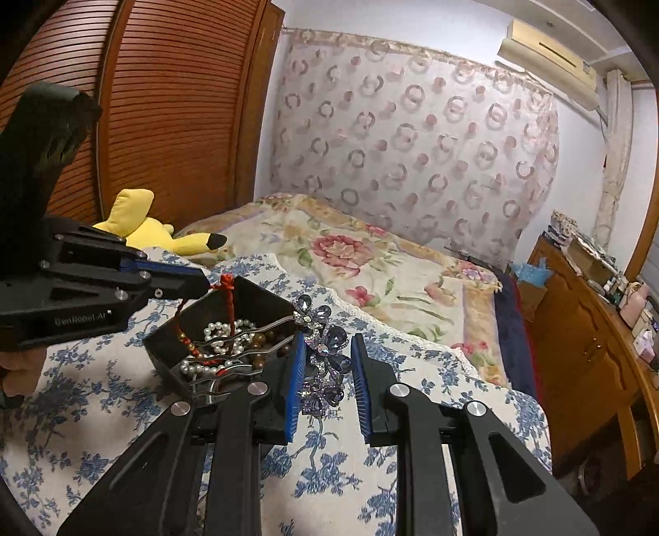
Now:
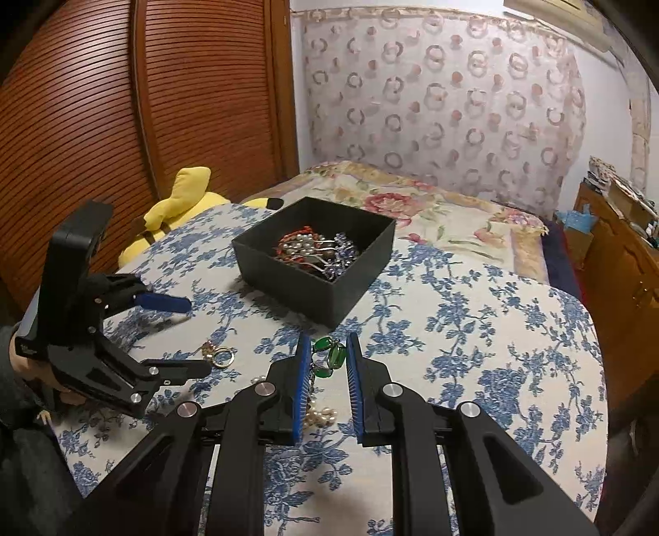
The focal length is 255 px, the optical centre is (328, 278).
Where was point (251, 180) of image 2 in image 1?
[199, 202]
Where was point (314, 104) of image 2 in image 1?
[280, 127]
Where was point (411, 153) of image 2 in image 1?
[369, 192]
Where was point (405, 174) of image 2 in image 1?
[360, 214]
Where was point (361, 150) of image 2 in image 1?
[319, 182]
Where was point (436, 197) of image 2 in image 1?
[389, 245]
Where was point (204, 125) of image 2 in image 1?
[160, 137]
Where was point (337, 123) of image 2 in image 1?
[300, 151]
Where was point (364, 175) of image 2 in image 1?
[317, 212]
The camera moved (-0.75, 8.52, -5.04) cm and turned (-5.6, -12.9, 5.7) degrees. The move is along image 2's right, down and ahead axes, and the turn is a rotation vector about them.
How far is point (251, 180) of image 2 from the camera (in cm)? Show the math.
Match in image 1: (199, 202)
Lens distortion: too large to triangulate
Depth ≈ 117.3 cm
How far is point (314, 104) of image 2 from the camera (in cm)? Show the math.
Match in image 1: (280, 127)
Lens distortion: too large to triangulate
Depth ≈ 185.4 cm
